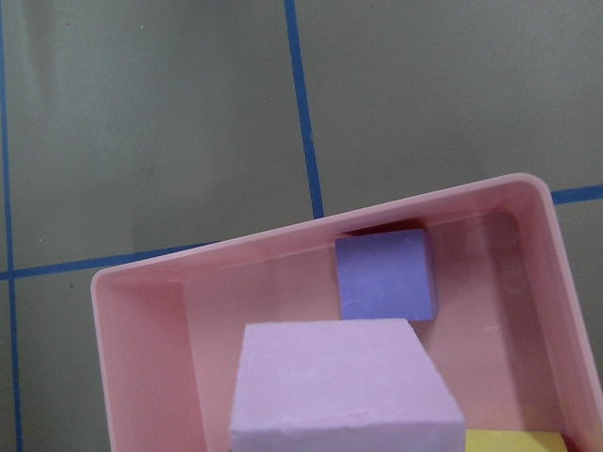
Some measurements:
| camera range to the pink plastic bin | 32 centimetres |
